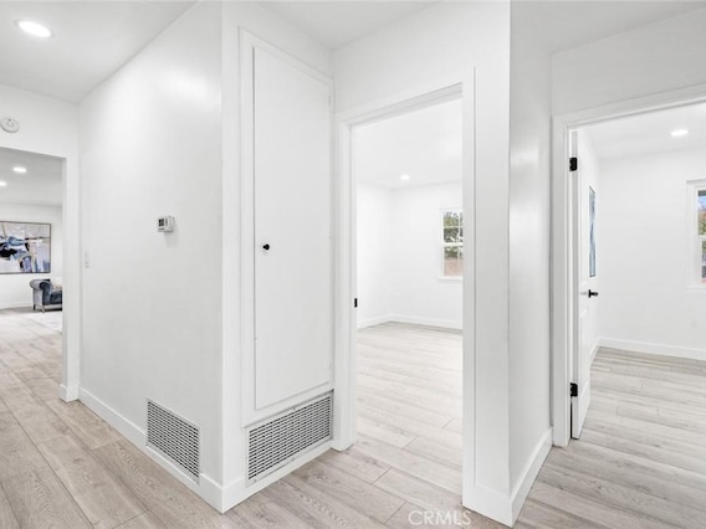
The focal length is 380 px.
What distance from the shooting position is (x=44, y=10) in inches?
80.3

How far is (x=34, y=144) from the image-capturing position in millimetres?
3005

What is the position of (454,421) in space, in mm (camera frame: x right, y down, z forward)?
(760, 1179, 2852)

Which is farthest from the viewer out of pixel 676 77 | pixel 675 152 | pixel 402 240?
pixel 402 240

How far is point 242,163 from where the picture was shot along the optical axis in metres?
1.91

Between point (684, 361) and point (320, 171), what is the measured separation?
4.92 meters

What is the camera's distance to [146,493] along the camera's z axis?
197cm

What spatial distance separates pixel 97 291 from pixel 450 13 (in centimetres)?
305

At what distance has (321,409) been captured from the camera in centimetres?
239

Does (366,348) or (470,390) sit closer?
(470,390)

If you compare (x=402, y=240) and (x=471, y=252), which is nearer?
(x=471, y=252)

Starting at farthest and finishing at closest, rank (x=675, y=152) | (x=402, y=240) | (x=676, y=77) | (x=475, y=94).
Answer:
(x=402, y=240)
(x=675, y=152)
(x=676, y=77)
(x=475, y=94)

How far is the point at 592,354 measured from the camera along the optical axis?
4.66m

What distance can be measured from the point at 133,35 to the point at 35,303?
9074mm

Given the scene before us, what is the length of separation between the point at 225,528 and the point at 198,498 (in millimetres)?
303

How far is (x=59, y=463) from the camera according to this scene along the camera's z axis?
2.25m

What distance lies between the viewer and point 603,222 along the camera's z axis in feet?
17.3

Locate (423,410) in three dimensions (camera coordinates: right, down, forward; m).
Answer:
(0.57, 1.18, 3.07)

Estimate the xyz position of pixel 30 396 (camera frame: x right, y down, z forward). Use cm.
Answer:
(-285, 117, 334)

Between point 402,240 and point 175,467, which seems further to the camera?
point 402,240

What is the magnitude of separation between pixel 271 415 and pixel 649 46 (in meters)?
2.99

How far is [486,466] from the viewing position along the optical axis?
1.80 meters

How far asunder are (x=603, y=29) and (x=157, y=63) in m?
2.66
